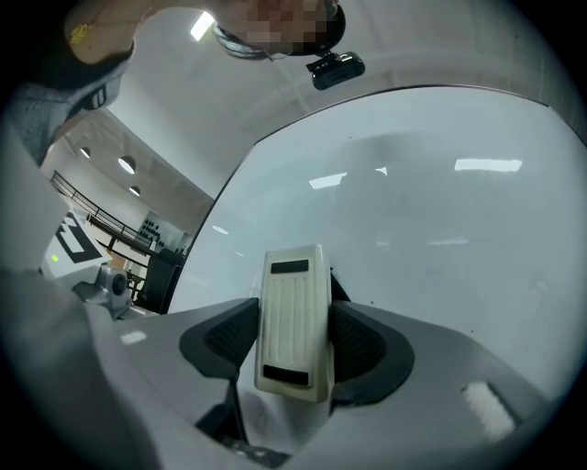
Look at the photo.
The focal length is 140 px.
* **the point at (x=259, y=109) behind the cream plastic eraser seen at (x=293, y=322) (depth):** 174 cm
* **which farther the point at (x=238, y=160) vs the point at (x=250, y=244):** the point at (x=238, y=160)
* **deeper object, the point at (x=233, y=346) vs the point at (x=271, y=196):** the point at (x=271, y=196)
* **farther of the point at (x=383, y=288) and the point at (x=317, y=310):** the point at (x=383, y=288)
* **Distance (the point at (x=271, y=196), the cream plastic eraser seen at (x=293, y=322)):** 22 cm
